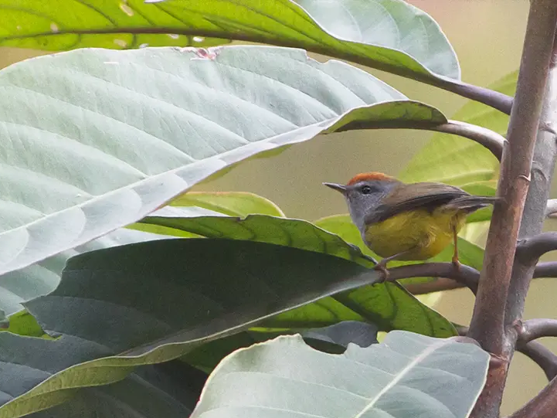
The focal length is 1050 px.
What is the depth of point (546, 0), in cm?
39.8
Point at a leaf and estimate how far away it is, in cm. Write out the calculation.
Location: (321, 241)
Endpoints: (145, 218), (453, 334)
Size in pixels = √((453 - 145)² + (334 - 218)²) = 329 px
Actual size ≈ 13.7 cm
Distance = focal length · actual size / size in pixels = 1050 · 13.7 / 329 = 43.7 cm
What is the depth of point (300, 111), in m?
0.396
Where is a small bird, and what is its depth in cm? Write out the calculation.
Location: (407, 215)
Endpoints: (324, 183), (495, 202)
Size in pixels = √((495 - 324)² + (202 - 183)²) = 172 px
Actual size ≈ 9.5 cm
Distance = focal length · actual size / size in pixels = 1050 · 9.5 / 172 = 58.0 cm
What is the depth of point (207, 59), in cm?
39.2
